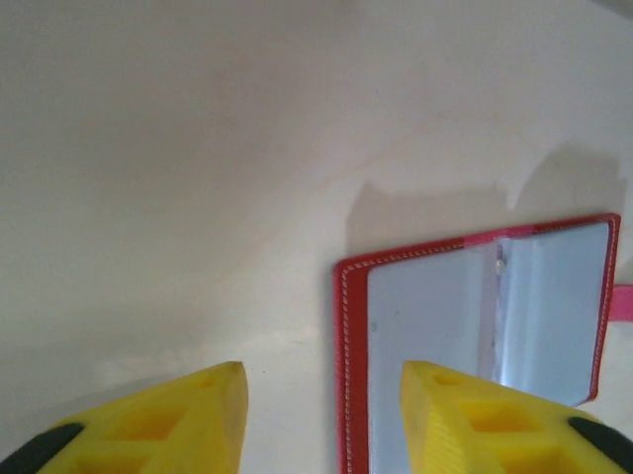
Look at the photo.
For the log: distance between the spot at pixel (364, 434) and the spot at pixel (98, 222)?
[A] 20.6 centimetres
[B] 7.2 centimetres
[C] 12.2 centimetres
C
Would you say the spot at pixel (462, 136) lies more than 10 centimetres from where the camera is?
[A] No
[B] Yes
B
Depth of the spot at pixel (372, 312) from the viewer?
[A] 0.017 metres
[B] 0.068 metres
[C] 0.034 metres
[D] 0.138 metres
D
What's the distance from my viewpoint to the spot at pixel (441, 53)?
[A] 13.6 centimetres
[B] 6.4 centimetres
A
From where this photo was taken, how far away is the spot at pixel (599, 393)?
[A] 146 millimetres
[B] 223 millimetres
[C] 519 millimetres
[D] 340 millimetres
B
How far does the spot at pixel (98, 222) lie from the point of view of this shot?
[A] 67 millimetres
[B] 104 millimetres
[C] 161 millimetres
B
